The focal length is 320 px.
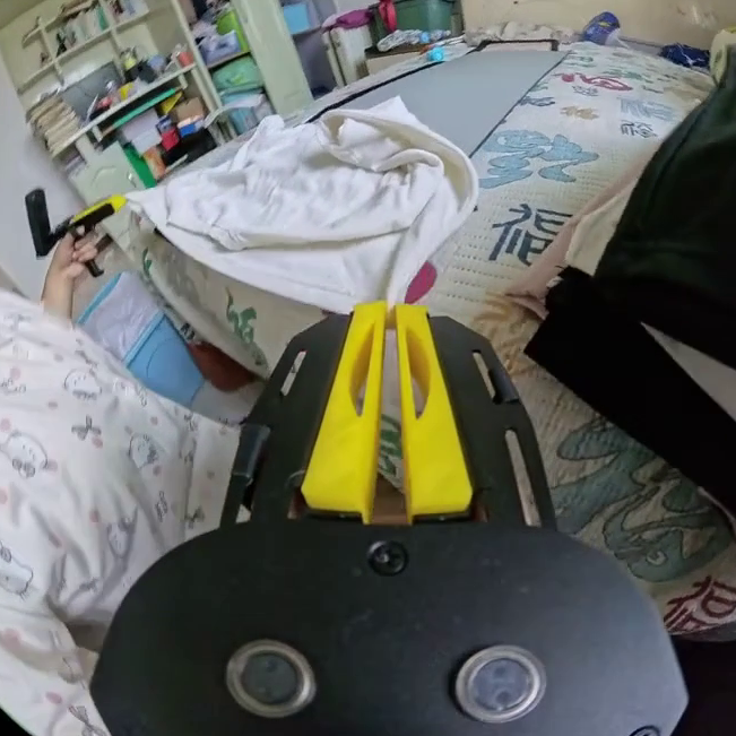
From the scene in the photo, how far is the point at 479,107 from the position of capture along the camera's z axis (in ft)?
1.495

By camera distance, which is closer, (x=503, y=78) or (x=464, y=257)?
(x=464, y=257)

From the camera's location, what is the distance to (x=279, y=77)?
2117mm

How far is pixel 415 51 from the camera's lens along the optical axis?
1435 mm

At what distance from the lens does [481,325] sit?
9.43 inches

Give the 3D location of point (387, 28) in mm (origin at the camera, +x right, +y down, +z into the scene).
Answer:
(97, -2566, 1535)

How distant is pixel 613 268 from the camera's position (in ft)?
0.397

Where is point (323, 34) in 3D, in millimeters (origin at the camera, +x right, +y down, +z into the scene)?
(-456, -2810, 1748)

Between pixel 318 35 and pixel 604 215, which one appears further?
pixel 318 35

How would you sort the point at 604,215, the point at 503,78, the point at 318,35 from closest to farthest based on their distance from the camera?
the point at 604,215 → the point at 503,78 → the point at 318,35

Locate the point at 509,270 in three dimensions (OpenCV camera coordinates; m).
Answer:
(0.126, -0.083, 0.256)

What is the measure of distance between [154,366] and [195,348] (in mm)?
159

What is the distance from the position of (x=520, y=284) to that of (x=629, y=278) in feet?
0.377

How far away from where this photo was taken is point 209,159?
2.527 ft

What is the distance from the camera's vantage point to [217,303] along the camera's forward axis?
498 millimetres

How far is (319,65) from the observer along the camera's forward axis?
243.4 cm

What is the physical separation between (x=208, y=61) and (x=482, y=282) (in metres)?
3.152

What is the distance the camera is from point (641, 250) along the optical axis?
0.110 meters

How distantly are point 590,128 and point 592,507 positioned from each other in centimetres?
54.6

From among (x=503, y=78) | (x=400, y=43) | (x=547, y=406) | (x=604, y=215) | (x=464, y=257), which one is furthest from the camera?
(x=400, y=43)

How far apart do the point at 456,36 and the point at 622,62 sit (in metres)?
1.556

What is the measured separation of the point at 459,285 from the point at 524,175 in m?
0.205

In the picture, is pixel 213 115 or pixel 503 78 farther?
pixel 213 115
